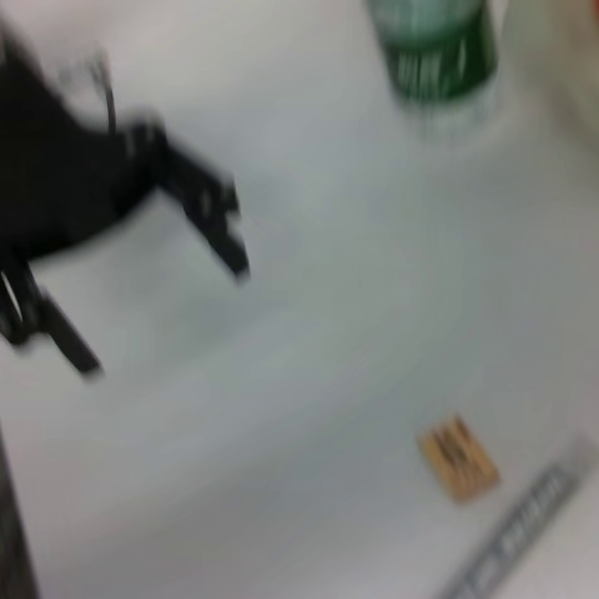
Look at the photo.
[request] To centre the eraser by trimming the frame, which side should I trim, right or left? Return JSON.
[reply] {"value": "left"}
[request] If the wrist turned the camera toward the eraser, would it be turning right or left? Return JSON.
[reply] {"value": "right"}
